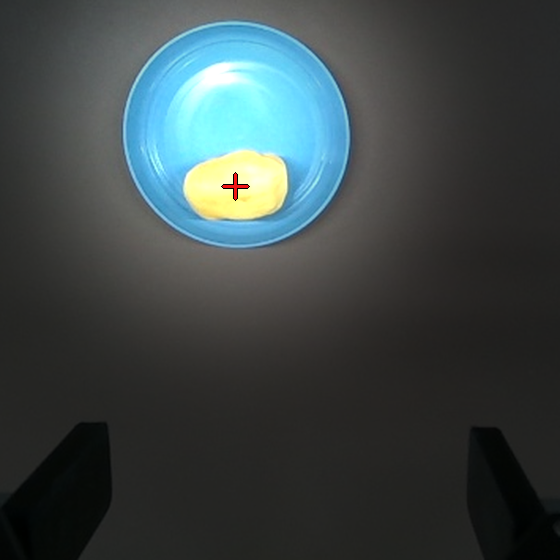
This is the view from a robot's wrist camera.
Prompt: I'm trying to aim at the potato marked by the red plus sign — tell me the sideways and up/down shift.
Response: left by 7.0 cm and up by 4.4 cm

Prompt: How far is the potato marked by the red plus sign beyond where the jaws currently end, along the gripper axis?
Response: 36.1 cm

